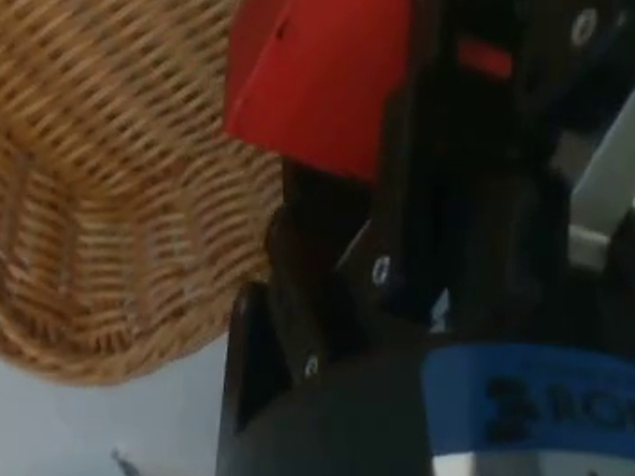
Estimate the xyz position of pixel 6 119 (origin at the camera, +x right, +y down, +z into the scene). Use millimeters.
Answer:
(-100, -38, 347)

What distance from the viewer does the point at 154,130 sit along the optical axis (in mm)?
357

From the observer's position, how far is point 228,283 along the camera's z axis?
34.3 cm

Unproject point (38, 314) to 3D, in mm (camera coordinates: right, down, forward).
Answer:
(-88, 24, 345)

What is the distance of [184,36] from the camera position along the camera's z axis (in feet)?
1.103

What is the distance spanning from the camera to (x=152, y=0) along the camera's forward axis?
327 mm

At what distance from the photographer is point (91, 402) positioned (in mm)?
449

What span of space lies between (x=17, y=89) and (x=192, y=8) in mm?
63

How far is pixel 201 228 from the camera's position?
1.175 ft

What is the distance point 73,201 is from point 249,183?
62mm

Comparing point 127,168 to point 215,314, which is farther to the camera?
point 127,168

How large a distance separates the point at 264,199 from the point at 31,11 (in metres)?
0.093

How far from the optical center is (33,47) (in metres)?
0.332

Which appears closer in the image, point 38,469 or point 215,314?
point 215,314

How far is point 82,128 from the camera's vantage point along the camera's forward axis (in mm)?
353

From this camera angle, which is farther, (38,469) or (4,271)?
(38,469)

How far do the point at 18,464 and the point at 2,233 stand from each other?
163mm
